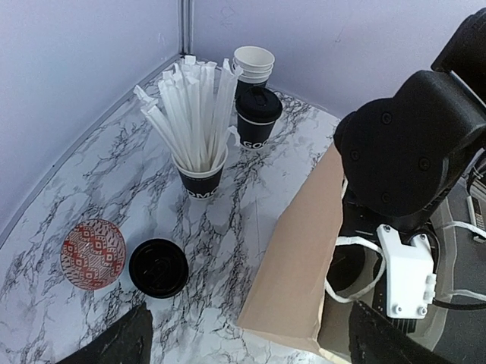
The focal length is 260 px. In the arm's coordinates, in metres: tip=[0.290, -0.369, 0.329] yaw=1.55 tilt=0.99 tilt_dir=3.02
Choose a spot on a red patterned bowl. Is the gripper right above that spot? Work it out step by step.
Red patterned bowl: pixel (93, 253)
Where the gripper would land: (222, 327)
Offset right in the picture: about -0.228 m
Offset up in the picture: about 0.100 m
Picture right, in the arm's axes = (cos(yaw), sin(yaw)) = (cos(1.55), sin(1.55)) = (0.021, 1.000)
Picture up, in the arm's axes = (-sin(yaw), cos(yaw)) = (-1.000, 0.021)
Move = offset right * picture right + offset up * picture up = -0.228 * (0.021, 1.000) + 0.100 * (-1.000, 0.021) = (-0.105, -0.226) m
Target = tip + move = (0.290, -0.369) + (-0.105, -0.226) = (0.185, -0.595) m
Length of the move = sqrt((-0.105)^2 + (-0.226)^2) = 0.249 m
Lined up (within 0.02 m)? 0.249 >= 0.02, so no
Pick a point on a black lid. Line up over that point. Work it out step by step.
Black lid: pixel (159, 268)
Where the gripper would land: (222, 327)
Offset right in the picture: about -0.100 m
Offset up in the picture: about 0.083 m
Picture right, in the arm's axes = (cos(yaw), sin(yaw)) = (cos(1.55), sin(1.55)) = (0.021, 1.000)
Picture up, in the arm's axes = (-sin(yaw), cos(yaw)) = (-1.000, 0.021)
Move = offset right * picture right + offset up * picture up = -0.100 * (0.021, 1.000) + 0.083 * (-1.000, 0.021) = (-0.085, -0.098) m
Target = tip + move = (0.290, -0.369) + (-0.085, -0.098) = (0.205, -0.467) m
Length of the move = sqrt((-0.085)^2 + (-0.098)^2) = 0.130 m
Lined up to begin with (within 0.02 m)? 0.130 >= 0.02, so no
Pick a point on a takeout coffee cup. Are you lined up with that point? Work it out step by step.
Takeout coffee cup: pixel (201, 185)
Where the gripper would land: (222, 327)
Offset right in the picture: about -0.043 m
Offset up in the picture: about 0.217 m
Picture right, in the arm's axes = (cos(yaw), sin(yaw)) = (cos(1.55), sin(1.55)) = (0.021, 1.000)
Picture up, in the arm's axes = (-sin(yaw), cos(yaw)) = (-1.000, 0.021)
Move = offset right * picture right + offset up * picture up = -0.043 * (0.021, 1.000) + 0.217 * (-1.000, 0.021) = (-0.218, -0.038) m
Target = tip + move = (0.290, -0.369) + (-0.218, -0.038) = (0.072, -0.407) m
Length of the move = sqrt((-0.218)^2 + (-0.038)^2) = 0.221 m
Lined up (within 0.02 m)? 0.221 >= 0.02, so no
